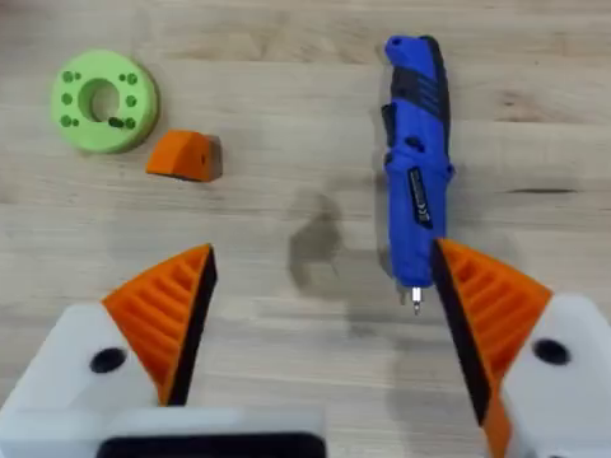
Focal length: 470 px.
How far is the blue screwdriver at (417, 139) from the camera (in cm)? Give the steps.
Physical span ≈ 19.8 cm
Edges: (413, 37), (425, 286)
Span in the image = √((425 - 413)² + (286 - 37)²) = 249 px
Distance from the camera = focal length × physical span / span in the image = 470 × 19.8 / 249 = 37.4 cm
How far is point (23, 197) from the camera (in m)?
0.43
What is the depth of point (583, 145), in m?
0.40
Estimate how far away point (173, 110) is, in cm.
41.7
